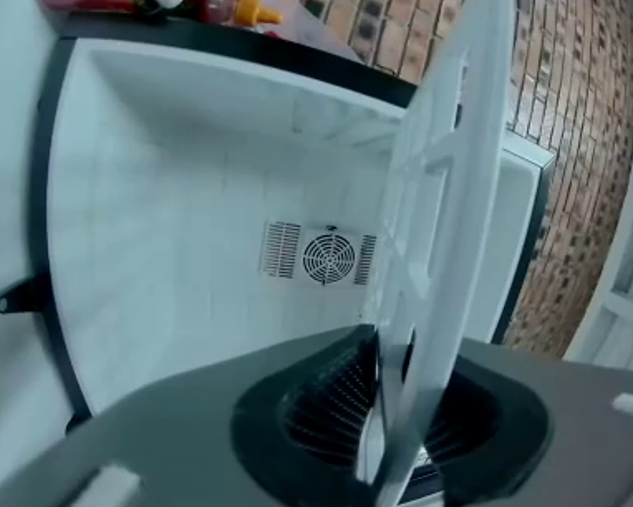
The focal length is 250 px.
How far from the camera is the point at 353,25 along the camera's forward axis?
0.37m

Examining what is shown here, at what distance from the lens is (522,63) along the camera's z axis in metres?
0.39

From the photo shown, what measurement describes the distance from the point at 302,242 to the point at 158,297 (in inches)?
9.38

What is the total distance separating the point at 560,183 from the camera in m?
0.54

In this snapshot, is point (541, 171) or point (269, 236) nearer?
point (541, 171)

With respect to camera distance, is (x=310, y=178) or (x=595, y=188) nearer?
(x=310, y=178)

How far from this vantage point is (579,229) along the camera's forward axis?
24.30 inches

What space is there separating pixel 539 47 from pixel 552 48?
74 mm

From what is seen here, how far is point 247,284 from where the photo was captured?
405 mm

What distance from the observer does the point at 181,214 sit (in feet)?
1.16

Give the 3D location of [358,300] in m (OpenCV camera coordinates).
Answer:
(0.071, 0.083, 0.433)

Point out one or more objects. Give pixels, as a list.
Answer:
- shelf [441,181]

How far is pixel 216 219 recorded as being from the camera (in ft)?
1.19

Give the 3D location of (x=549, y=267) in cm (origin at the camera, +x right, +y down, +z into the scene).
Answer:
(82.0, 9.3, 66.0)

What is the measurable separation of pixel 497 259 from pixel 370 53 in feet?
1.52

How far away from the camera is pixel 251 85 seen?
153 mm

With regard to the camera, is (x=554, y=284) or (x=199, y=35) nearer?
(x=199, y=35)

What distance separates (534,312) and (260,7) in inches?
45.46
